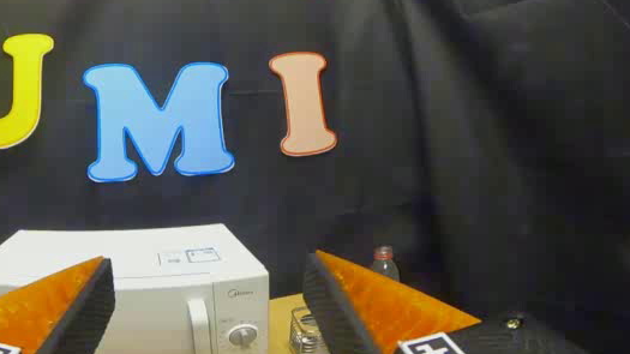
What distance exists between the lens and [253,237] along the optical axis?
93.2 cm

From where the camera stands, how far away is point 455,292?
2.873ft

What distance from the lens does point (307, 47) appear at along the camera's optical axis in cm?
100.3

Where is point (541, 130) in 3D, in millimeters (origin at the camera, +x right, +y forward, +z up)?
(462, 689, 76)

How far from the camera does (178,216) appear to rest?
2.838 ft

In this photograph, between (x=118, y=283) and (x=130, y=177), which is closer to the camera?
(x=118, y=283)

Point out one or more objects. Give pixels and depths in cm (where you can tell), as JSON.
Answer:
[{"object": "small glass jar", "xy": [310, 339]}, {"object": "white microwave", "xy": [135, 313], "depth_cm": 41.9}, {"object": "vertical handle", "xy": [201, 339], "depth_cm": 45.2}, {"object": "bottle", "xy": [384, 263], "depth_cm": 61.7}]

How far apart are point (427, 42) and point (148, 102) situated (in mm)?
731

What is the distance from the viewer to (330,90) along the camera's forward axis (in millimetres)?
1024

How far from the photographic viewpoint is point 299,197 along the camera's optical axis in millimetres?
980

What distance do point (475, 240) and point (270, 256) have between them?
48.4 cm

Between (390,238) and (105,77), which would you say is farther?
(390,238)

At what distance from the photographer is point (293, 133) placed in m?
0.975

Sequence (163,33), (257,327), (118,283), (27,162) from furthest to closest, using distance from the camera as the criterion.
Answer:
(163,33)
(27,162)
(257,327)
(118,283)

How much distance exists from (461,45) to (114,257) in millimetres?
876

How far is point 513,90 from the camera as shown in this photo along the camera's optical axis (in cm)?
73.6

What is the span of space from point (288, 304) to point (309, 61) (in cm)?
68.6

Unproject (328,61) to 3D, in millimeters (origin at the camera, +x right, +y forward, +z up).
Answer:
(45, 1026, 352)
